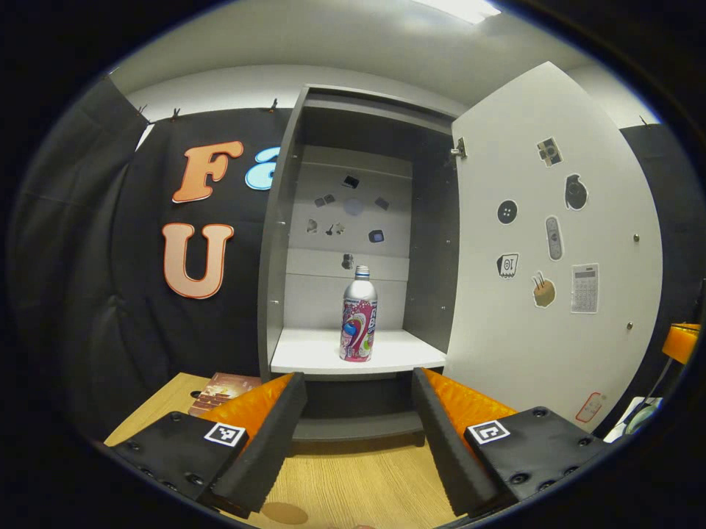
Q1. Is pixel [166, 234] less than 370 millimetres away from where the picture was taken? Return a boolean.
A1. False

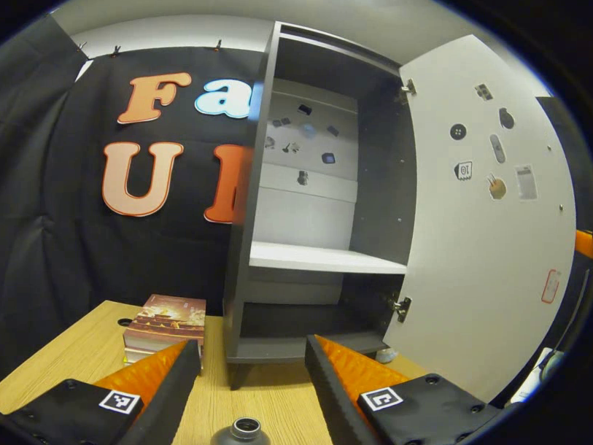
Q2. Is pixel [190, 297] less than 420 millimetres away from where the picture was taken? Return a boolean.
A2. False

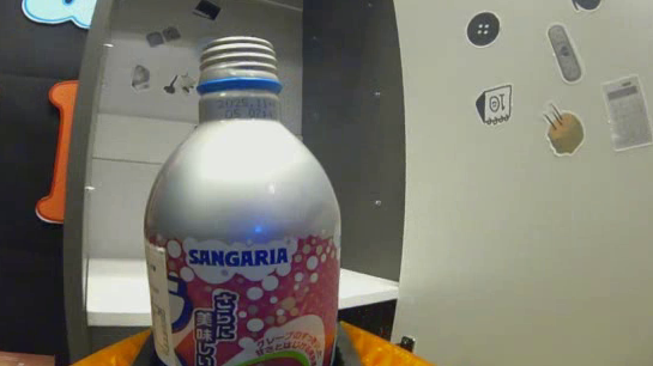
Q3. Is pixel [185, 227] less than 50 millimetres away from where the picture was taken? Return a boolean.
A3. False

